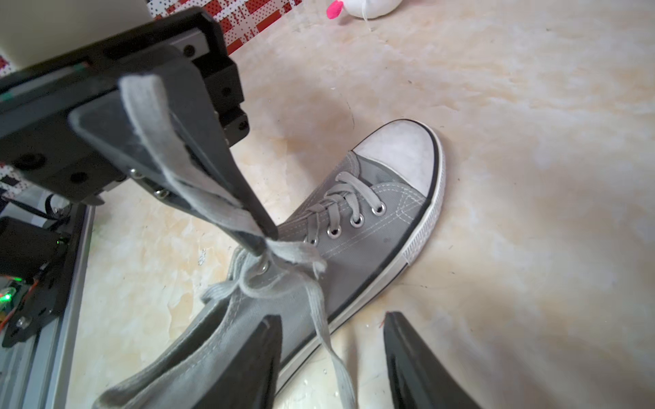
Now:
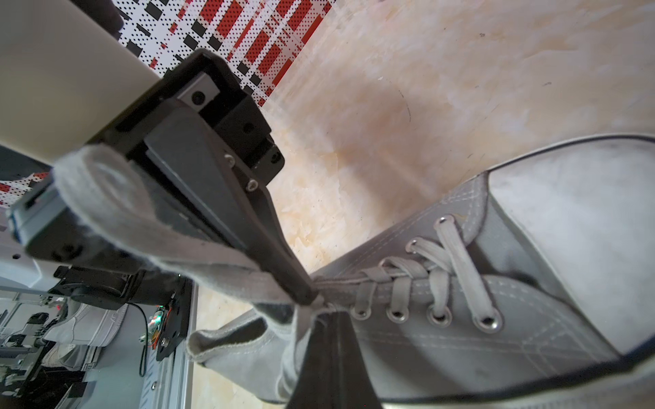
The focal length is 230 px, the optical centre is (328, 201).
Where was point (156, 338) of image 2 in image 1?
[3, 320]
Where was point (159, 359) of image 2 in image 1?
[7, 345]
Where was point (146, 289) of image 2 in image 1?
[0, 253]
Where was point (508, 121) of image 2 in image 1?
hidden
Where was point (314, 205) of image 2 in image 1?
[259, 181]
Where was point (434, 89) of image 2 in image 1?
[373, 109]
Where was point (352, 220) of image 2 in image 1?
[296, 198]
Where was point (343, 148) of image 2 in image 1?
[293, 137]
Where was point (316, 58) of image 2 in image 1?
[271, 49]
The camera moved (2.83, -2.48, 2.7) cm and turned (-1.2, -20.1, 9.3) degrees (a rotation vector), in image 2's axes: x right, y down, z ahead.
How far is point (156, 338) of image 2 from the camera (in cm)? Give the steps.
In image 1: (3, 320)
Lens distortion: small, but non-square pixels can throw off triangulation
Depth ≈ 36.1 cm
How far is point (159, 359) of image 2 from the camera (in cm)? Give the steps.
In image 1: (7, 345)
Lens distortion: small, but non-square pixels can throw off triangulation
Depth ≈ 33.6 cm
